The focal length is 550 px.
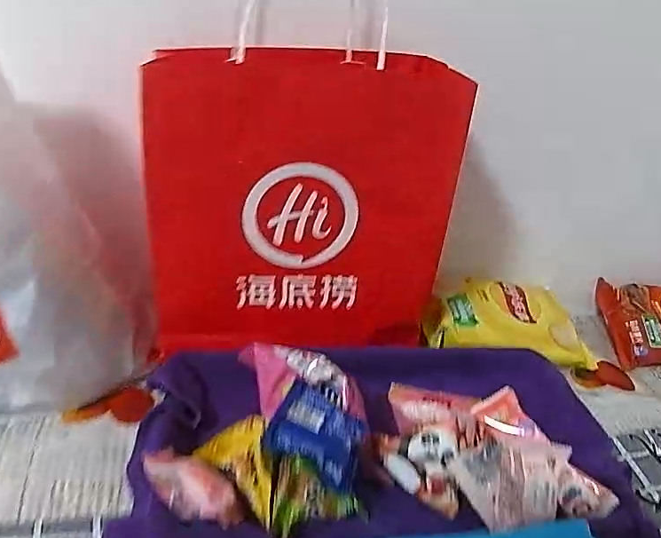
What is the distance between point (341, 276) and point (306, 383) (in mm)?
121

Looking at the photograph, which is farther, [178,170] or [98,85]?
[98,85]

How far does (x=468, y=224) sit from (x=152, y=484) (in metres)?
0.400

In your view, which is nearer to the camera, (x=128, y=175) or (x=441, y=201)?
(x=441, y=201)

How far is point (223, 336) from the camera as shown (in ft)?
1.465

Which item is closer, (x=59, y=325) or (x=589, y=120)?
(x=59, y=325)

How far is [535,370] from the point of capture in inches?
18.41

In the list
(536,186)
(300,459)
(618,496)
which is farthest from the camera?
(536,186)

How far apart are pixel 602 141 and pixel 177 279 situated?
451 millimetres

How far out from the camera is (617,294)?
1.937ft

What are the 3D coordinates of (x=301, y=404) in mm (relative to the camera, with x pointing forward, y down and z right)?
(320, 81, -18)

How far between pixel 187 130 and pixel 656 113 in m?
0.488

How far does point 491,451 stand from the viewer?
1.121ft

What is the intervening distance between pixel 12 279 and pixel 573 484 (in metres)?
0.417

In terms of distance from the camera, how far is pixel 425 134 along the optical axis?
0.381m

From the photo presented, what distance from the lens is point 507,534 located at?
26.6 centimetres

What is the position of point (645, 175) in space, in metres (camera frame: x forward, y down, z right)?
(0.562, -0.132, 0.359)

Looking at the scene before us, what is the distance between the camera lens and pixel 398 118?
374 millimetres

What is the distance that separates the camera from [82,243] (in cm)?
39.6

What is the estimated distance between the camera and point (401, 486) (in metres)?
0.354

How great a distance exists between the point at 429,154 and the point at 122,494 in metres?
0.328

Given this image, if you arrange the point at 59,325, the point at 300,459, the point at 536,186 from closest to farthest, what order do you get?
the point at 300,459 < the point at 59,325 < the point at 536,186

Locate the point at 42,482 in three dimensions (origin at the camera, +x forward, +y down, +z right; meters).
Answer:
(0.343, 0.143, -0.219)
